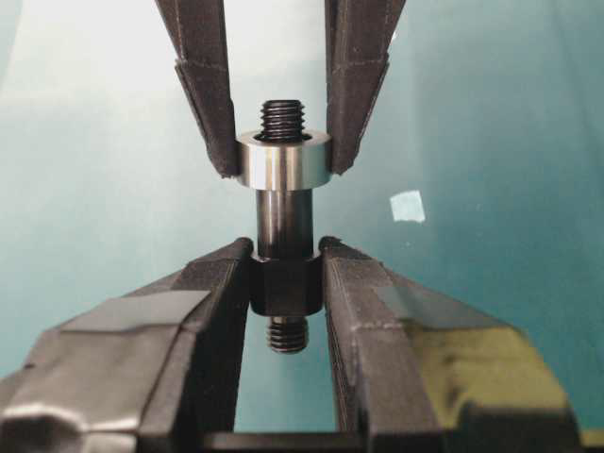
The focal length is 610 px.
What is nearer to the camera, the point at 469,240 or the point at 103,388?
the point at 103,388

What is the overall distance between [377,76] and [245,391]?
4.71 inches

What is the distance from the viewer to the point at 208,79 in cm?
11.9

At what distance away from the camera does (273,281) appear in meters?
0.15

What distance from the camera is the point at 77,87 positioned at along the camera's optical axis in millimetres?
255

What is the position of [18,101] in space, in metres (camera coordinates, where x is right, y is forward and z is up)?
(-0.117, 0.255, 0.056)

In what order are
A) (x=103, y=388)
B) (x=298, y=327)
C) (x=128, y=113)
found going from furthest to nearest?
(x=128, y=113) → (x=298, y=327) → (x=103, y=388)

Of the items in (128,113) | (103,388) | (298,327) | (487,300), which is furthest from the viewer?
(128,113)

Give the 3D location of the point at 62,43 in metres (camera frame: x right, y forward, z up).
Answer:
(-0.102, 0.265, 0.083)

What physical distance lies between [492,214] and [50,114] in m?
0.18

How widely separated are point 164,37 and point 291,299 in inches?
6.11

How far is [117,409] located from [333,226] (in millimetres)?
159

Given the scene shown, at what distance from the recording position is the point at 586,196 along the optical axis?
0.20m

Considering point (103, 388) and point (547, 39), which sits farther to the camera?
point (547, 39)

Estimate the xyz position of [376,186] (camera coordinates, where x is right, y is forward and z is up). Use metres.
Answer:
(0.028, 0.220, 0.018)

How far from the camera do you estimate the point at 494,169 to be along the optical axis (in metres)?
0.21

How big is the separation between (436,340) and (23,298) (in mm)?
185

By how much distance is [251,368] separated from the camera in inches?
8.02

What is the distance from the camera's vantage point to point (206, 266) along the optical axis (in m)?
0.12

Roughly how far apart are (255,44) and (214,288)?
0.17 meters

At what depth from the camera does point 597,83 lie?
0.21m

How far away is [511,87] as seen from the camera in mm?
216

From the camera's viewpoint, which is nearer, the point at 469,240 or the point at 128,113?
the point at 469,240
